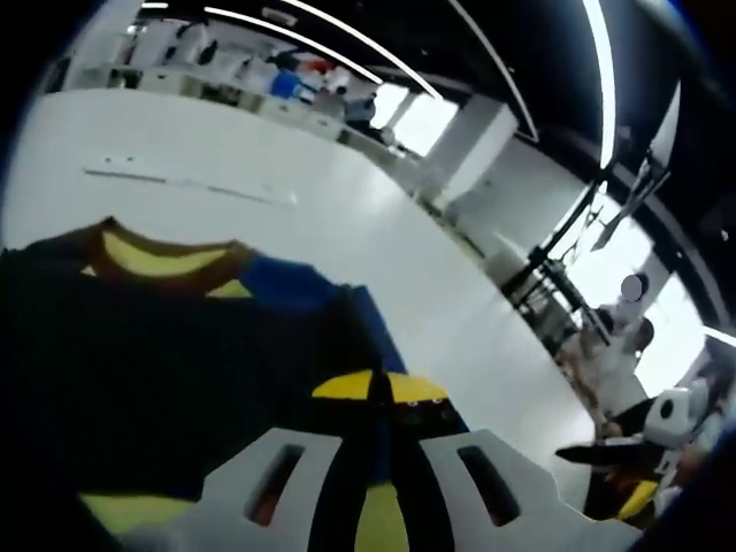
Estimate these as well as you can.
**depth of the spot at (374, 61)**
It's roughly 424.0 centimeters from the lens.

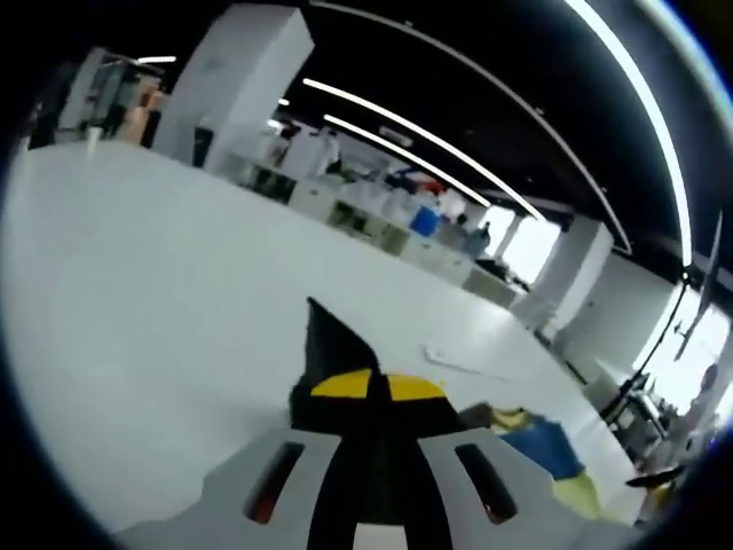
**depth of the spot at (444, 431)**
It's roughly 6.2 centimeters from the lens.

